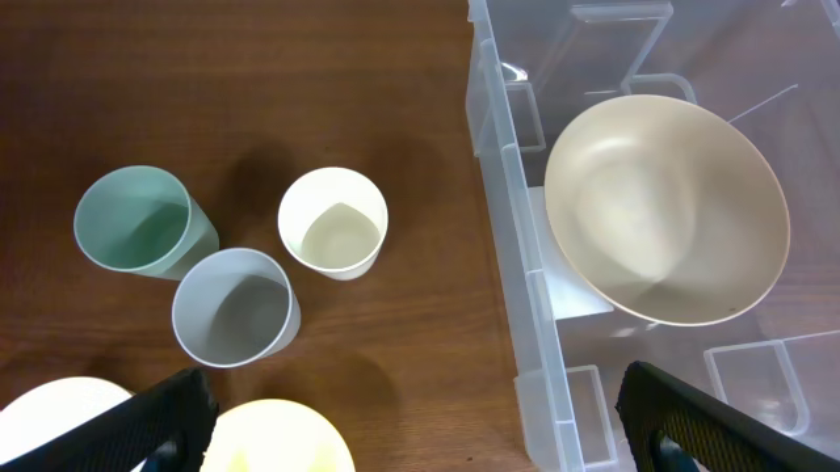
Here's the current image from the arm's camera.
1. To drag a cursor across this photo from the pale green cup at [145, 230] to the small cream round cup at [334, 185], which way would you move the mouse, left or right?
Right
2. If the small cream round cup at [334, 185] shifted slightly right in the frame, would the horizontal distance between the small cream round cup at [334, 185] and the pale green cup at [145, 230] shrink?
No
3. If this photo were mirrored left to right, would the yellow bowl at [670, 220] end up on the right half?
No
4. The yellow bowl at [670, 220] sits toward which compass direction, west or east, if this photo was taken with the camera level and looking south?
West
